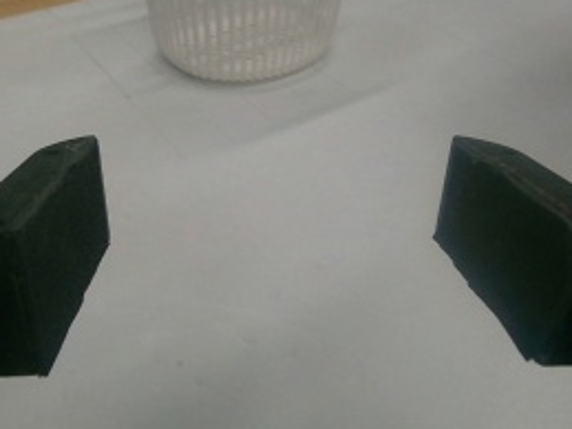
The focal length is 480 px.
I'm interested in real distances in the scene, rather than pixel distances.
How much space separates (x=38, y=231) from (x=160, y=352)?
12.0 centimetres

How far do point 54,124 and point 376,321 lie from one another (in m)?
0.21

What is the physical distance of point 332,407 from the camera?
174mm

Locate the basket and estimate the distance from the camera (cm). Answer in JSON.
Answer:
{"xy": [248, 1], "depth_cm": 26.5}

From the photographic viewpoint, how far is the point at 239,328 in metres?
0.19

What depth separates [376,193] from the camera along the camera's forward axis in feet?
0.82

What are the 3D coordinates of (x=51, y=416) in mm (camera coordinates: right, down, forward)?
(-82, 70, 163)

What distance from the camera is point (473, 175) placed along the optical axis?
9.9cm

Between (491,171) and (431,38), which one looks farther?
(431,38)

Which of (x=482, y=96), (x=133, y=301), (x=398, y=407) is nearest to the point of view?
(x=398, y=407)

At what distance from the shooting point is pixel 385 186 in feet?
0.83

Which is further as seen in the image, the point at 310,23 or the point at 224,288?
the point at 310,23

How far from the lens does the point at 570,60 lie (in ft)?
1.19

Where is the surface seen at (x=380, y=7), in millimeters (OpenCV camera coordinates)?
(79, -174, 403)

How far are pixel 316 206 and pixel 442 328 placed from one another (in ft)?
0.26

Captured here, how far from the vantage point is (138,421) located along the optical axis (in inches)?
6.47

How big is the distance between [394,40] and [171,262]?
254mm

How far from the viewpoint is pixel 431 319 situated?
7.93 inches
